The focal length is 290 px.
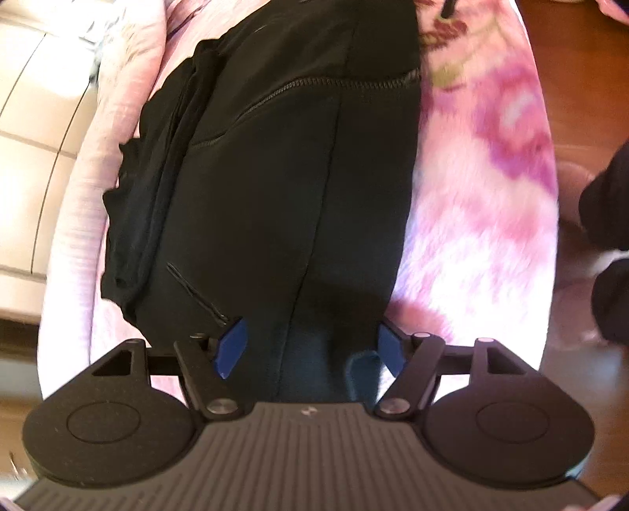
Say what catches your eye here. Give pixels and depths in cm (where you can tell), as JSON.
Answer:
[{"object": "black garment", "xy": [283, 165], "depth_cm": 18.2}, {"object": "pink floral blanket", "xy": [484, 189]}, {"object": "zipper", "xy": [299, 85], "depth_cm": 17.7}]

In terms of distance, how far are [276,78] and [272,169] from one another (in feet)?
0.28

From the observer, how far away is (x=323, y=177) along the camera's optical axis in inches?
6.50

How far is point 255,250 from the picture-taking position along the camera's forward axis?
185 mm

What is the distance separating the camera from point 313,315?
0.496 feet

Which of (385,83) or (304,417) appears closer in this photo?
(304,417)

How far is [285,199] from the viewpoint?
178 millimetres

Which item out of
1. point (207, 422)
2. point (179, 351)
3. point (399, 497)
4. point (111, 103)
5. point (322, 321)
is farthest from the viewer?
point (111, 103)

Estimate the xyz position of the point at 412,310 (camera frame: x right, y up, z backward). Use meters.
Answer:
(0.050, -0.026, -0.142)

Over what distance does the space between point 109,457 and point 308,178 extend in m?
0.16

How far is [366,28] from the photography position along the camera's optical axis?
16.3cm

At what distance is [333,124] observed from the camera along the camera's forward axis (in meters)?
0.17

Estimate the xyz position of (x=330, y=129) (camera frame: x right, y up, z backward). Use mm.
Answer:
(10, 78, -166)

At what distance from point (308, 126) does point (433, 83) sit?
0.280 feet

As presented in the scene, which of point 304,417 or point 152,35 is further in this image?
point 152,35

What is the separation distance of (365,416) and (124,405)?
0.195 ft

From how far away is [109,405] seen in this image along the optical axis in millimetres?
54

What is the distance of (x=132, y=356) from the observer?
0.268ft
